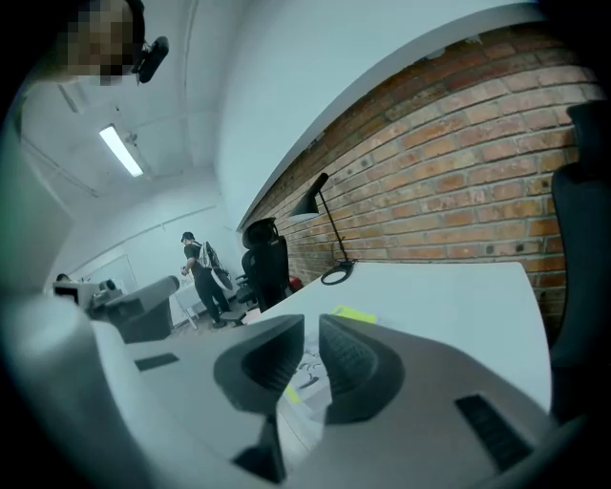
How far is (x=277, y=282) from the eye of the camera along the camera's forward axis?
0.975 meters

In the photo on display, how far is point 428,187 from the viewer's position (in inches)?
15.42

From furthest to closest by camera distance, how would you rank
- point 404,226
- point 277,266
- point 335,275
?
point 277,266 → point 335,275 → point 404,226

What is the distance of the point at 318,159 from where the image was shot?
0.724 metres

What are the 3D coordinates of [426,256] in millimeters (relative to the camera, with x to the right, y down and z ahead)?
(458, 56, 471)

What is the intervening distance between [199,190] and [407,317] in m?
3.925

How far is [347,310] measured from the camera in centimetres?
38.5

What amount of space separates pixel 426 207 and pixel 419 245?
15.2cm

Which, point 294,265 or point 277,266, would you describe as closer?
point 277,266

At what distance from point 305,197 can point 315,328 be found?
1.700 ft

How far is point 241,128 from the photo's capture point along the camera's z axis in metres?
1.030

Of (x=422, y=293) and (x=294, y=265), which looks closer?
(x=422, y=293)

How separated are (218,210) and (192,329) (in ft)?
8.359

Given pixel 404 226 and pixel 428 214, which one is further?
pixel 404 226

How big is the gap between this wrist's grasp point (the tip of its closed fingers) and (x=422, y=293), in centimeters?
44.0

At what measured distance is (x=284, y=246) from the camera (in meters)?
1.173

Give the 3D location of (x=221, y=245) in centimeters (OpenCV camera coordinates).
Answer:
(-199.5, 8.3, 292.3)

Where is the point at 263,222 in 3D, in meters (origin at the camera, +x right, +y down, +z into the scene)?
(-0.298, -0.132, 0.902)

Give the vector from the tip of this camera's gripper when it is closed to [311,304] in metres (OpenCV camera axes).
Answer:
(0.015, 0.189, 0.427)

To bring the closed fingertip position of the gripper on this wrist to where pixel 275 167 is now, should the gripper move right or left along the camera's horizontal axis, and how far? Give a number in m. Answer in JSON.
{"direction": "left", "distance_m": 0.209}

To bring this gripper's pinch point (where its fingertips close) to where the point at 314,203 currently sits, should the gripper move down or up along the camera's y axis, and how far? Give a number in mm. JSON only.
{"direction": "up", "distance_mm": 220}

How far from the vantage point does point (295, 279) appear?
1.482m

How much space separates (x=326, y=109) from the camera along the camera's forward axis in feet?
1.395

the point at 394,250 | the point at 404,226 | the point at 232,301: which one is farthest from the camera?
the point at 232,301

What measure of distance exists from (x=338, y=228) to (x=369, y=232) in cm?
20.0

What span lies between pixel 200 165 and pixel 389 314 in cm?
411.5

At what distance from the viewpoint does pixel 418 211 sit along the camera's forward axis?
0.447 meters
